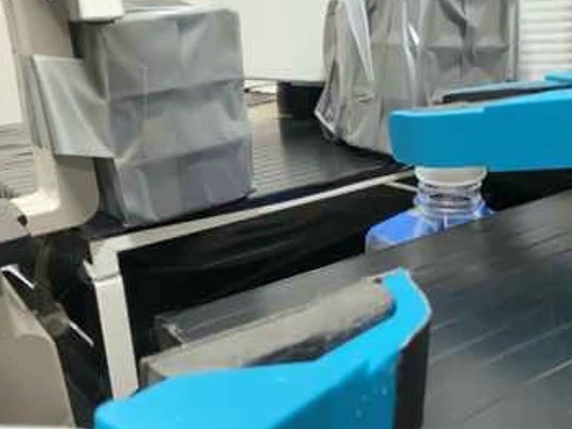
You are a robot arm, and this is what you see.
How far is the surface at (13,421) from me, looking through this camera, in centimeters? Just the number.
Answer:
36
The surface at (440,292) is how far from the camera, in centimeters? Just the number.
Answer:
29
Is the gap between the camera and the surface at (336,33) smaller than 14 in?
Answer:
no
